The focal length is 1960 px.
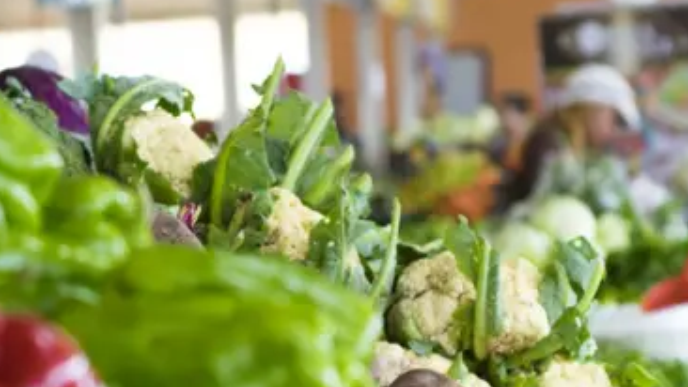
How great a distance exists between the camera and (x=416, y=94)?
16586 millimetres

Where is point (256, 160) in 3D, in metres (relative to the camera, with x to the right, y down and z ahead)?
(-0.13, -0.05, 2.88)

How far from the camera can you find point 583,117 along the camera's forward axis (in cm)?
862

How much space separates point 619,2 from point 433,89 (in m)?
8.45

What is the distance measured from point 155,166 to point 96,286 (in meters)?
1.29

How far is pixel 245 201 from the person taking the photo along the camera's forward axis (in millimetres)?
2829

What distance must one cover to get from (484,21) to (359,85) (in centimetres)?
1110

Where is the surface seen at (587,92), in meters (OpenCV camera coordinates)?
(1.06, -0.44, 8.59)

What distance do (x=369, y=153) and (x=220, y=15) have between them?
2.66m

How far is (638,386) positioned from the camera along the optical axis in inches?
131

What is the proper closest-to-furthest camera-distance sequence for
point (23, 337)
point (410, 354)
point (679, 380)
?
point (23, 337), point (410, 354), point (679, 380)

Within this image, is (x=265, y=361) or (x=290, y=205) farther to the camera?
(x=290, y=205)

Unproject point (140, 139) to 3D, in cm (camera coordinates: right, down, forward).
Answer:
(-29, -8, 281)

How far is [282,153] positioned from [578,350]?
57cm

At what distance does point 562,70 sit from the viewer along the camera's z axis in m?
9.57

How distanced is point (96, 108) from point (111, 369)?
1563 millimetres

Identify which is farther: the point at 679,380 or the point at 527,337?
the point at 679,380

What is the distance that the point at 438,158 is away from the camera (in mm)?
11523

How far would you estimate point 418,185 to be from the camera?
35.4 feet

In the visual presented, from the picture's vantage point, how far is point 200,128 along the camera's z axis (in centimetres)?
328

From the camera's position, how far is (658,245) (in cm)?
591

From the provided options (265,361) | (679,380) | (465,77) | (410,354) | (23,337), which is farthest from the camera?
(465,77)

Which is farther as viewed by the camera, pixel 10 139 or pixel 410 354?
pixel 410 354
